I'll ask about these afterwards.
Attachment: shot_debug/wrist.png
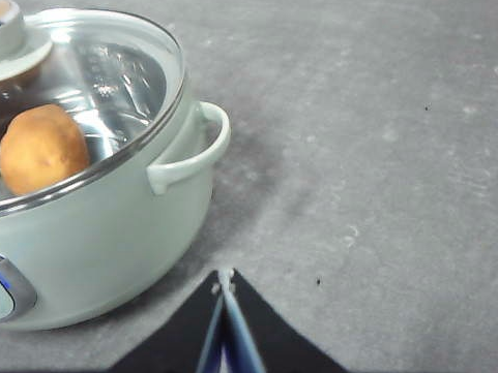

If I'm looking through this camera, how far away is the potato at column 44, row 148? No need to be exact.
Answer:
13 inches
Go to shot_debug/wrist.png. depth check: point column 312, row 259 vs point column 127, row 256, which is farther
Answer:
Point column 312, row 259
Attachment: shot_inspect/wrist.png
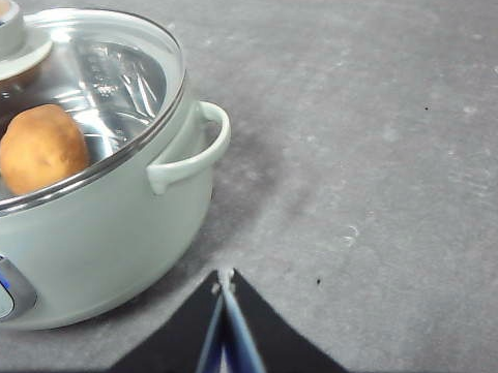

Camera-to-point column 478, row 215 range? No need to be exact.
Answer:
15 inches
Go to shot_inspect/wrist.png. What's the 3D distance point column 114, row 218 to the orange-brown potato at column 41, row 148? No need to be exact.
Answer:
4 inches
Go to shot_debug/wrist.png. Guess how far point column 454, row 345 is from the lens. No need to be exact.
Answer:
12 inches
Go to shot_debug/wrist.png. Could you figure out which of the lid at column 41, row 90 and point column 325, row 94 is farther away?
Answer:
Point column 325, row 94
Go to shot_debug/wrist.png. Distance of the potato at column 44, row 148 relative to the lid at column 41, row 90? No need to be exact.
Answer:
4 inches
